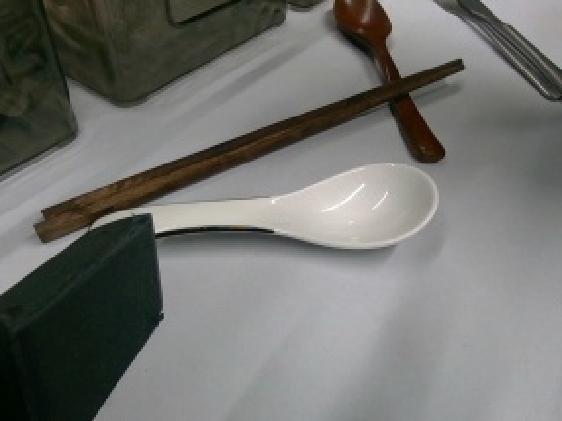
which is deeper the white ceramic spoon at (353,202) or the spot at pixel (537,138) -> the spot at pixel (537,138)
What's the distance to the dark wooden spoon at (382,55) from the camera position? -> 26.6 cm
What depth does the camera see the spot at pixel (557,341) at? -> 15.5 cm
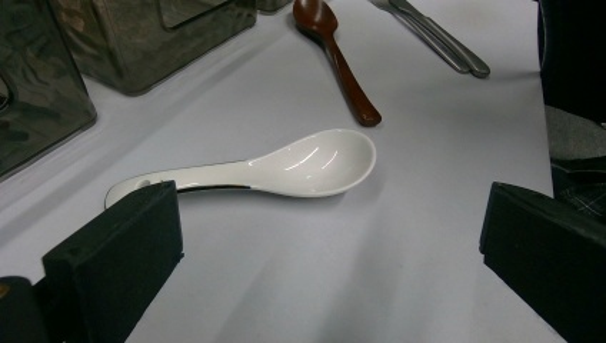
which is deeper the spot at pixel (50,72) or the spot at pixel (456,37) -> the spot at pixel (456,37)
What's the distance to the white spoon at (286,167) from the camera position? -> 16.7 cm
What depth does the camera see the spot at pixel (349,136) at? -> 17.2 cm
